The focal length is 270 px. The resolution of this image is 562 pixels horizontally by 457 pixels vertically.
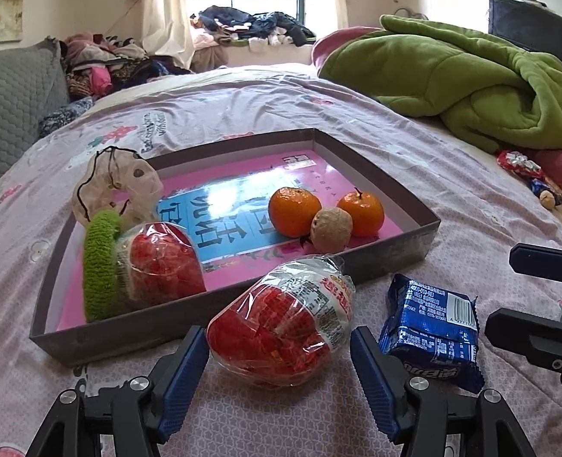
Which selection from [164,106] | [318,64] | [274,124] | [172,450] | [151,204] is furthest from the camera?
[318,64]

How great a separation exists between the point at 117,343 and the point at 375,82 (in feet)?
2.557

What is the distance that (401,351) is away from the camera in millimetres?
111

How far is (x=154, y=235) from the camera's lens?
139 millimetres

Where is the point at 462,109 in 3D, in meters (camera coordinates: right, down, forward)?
(0.418, -0.293, 0.470)

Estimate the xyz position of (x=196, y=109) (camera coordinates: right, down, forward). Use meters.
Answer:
(-0.187, -0.270, 0.532)

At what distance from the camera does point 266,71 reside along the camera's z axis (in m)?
1.141

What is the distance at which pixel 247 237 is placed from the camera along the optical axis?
0.208m

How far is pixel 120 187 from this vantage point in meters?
0.196

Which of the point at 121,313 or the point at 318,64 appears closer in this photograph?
the point at 121,313

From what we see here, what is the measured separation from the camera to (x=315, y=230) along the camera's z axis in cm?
17.8

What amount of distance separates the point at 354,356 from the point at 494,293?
145 millimetres

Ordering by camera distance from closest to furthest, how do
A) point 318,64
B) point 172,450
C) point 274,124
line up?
point 172,450 → point 274,124 → point 318,64

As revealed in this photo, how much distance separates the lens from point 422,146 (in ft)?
1.277

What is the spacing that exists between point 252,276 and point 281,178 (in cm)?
14.0

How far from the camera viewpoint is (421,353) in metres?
0.107

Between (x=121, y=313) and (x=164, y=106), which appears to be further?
(x=164, y=106)

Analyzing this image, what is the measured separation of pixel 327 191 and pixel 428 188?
0.127 meters

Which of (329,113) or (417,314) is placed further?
(329,113)

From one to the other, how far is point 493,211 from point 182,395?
350 millimetres

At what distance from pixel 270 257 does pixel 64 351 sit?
161 mm

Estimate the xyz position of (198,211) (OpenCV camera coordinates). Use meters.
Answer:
(-0.077, -0.017, 0.239)

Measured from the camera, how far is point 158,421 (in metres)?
0.056
